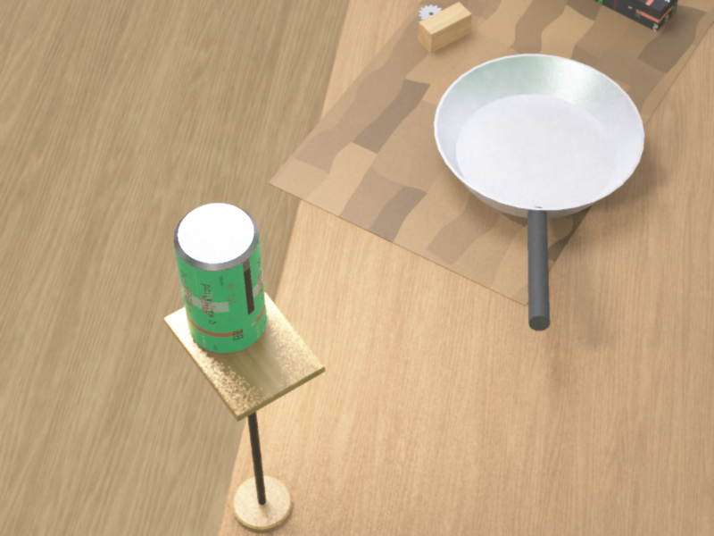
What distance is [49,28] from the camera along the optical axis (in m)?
3.141

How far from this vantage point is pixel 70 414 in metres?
2.564

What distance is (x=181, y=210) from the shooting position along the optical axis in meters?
2.838

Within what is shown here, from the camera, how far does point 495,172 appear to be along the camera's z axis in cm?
168.3

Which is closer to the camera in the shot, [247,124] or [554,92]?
[554,92]

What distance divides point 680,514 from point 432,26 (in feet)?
2.243

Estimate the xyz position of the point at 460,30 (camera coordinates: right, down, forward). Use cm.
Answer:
(12.9, -29.4, 181.0)

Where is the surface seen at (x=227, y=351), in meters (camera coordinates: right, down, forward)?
(-0.106, 0.068, 1.190)

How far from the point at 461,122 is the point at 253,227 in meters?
0.652

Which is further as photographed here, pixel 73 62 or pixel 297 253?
pixel 73 62

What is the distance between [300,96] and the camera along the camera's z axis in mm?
3020

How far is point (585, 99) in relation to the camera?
68.44 inches

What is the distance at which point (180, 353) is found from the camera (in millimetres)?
2639

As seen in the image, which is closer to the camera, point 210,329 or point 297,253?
point 210,329

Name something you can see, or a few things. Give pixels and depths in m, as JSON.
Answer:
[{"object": "block", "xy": [444, 27], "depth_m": 1.785}]

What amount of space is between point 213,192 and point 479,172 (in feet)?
4.121

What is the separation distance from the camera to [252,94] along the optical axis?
3023 millimetres

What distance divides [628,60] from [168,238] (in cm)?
123.5
